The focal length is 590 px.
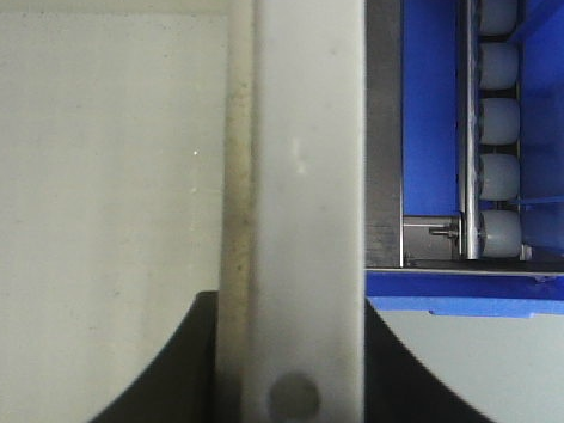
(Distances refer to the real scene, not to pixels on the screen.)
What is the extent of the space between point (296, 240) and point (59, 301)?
0.842 ft

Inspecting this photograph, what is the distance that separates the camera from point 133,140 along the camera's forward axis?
0.970ft

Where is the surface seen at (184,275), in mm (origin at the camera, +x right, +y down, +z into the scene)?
(-49, 32, 300)

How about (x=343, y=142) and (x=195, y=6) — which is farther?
(x=195, y=6)

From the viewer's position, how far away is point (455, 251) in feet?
1.245

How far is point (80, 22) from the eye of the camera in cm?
29.2

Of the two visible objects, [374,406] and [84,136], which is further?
[84,136]

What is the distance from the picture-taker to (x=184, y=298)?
0.299 m

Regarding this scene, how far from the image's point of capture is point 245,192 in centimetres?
8.2

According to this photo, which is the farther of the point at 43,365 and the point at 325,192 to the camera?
the point at 43,365

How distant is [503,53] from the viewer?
1.223 feet

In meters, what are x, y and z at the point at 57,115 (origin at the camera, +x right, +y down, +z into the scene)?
(-0.112, -0.048, 0.294)

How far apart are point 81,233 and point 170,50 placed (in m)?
0.102

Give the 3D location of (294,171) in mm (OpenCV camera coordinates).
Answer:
(2, -5, 73)

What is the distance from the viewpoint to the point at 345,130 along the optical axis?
7.3cm

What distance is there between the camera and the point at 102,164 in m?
0.293

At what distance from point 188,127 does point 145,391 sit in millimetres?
230

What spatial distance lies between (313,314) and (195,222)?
0.235 metres

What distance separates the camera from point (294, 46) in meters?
0.074

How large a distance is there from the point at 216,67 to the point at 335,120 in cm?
24.2

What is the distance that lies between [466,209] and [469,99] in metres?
0.071
